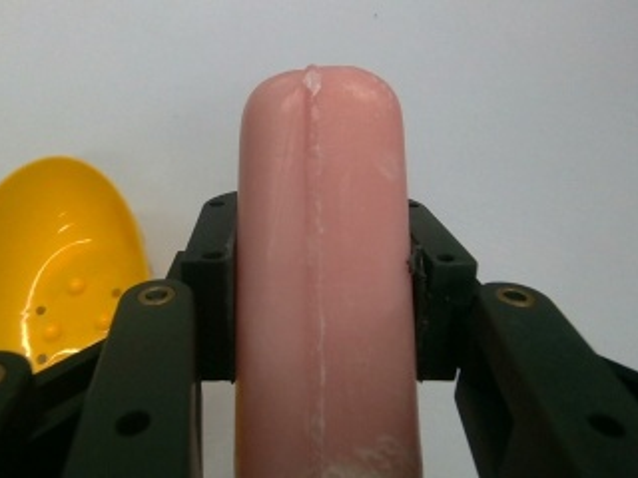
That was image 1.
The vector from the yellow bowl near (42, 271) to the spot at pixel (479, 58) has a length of 30 centimetres.
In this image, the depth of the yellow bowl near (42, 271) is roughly 17 centimetres.
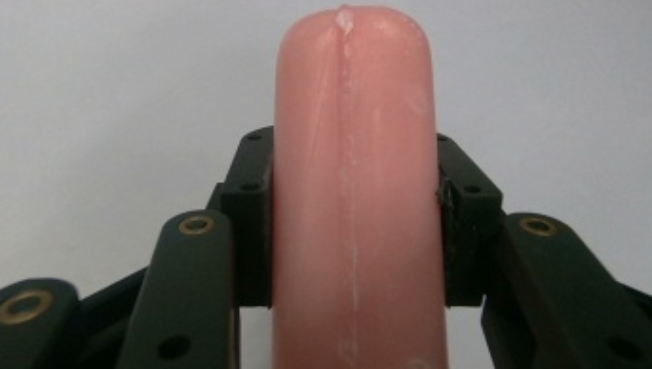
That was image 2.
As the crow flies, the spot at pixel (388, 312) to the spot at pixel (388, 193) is 2 centimetres.
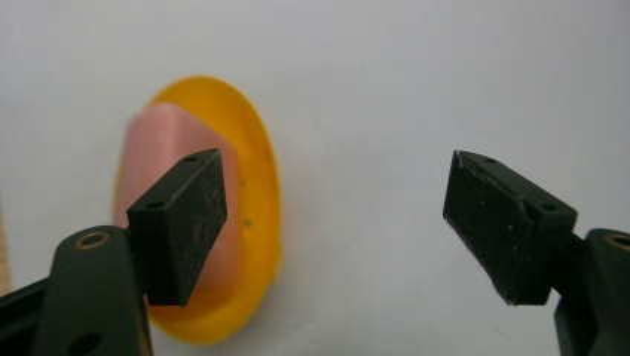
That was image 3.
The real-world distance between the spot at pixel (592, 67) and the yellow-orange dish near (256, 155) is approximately 30 centimetres.
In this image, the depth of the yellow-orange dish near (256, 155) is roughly 18 centimetres.
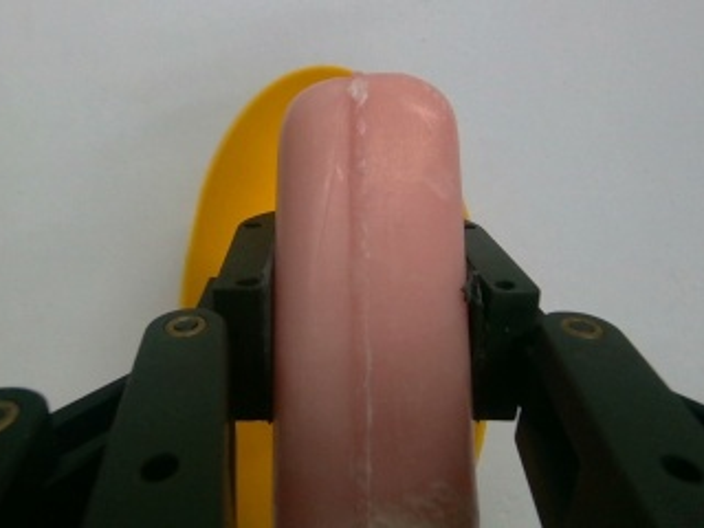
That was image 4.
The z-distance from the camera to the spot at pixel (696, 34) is 22 centimetres.
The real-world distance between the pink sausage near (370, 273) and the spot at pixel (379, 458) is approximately 3 centimetres.
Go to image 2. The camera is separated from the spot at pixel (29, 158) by 18 centimetres.
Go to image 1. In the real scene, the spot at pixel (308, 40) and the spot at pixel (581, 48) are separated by 20 centimetres, point to point.
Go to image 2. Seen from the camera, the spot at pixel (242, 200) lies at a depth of 8 centimetres.
